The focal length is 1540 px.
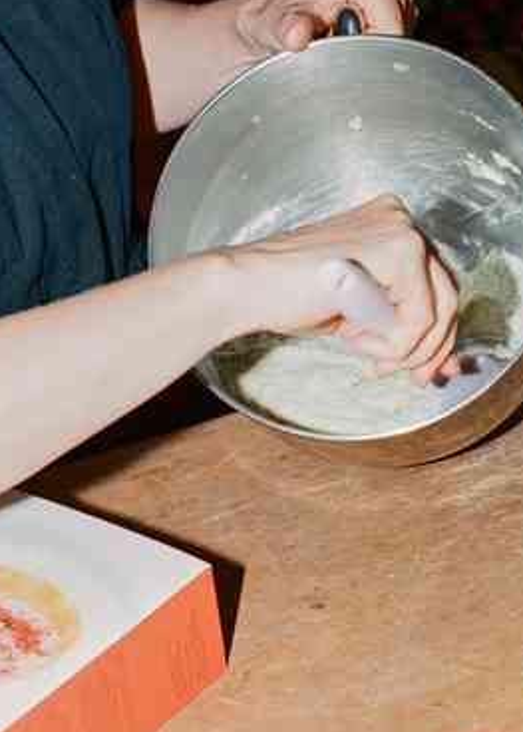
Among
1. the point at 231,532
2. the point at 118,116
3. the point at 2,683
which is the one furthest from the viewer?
the point at 118,116

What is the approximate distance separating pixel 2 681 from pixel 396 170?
0.49 metres

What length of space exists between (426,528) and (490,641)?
0.39 ft

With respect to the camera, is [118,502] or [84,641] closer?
[84,641]

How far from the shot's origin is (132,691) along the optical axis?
0.85 m

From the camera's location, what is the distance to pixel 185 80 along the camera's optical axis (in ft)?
4.59

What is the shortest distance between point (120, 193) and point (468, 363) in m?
0.37

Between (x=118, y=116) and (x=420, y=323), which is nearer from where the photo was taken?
(x=420, y=323)

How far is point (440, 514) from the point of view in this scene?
101 centimetres

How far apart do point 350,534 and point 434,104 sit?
0.29 m

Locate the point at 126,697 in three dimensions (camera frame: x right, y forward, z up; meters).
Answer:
(-0.07, 0.85, -0.18)

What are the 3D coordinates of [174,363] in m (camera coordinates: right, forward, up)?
(-0.05, 0.86, 0.00)

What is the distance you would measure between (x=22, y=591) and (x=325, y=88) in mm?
408

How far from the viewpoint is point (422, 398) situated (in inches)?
39.0

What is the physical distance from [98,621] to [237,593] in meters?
0.15

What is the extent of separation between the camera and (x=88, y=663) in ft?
2.68

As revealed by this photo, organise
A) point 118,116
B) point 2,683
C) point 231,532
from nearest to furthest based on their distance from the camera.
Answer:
point 2,683 → point 231,532 → point 118,116

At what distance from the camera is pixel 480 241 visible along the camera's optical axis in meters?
1.10

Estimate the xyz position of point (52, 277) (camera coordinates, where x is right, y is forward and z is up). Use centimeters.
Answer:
(-16, 117, 7)

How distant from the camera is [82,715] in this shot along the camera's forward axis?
823mm

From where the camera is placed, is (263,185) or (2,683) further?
(263,185)

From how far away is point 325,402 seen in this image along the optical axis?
3.29ft

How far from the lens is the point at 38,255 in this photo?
3.72 ft
